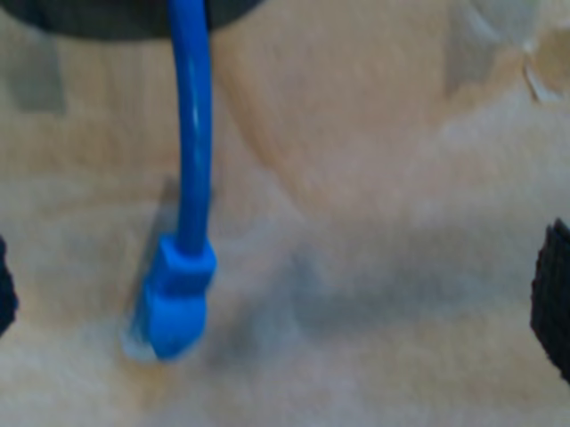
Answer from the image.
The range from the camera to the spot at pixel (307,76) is 11.9 cm.
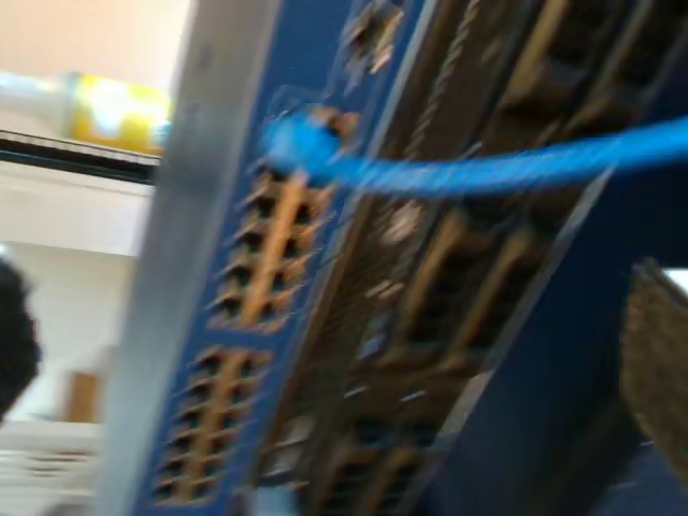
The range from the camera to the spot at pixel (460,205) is 23.5 cm.
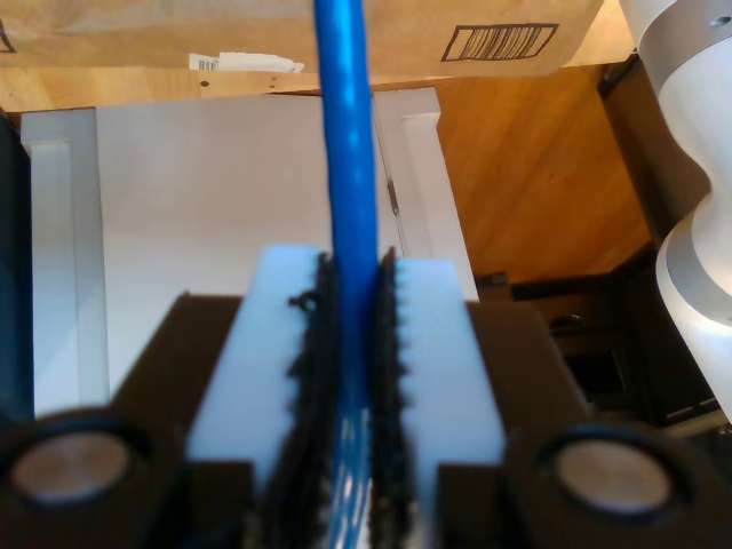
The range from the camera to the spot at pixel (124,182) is 182.1 cm.
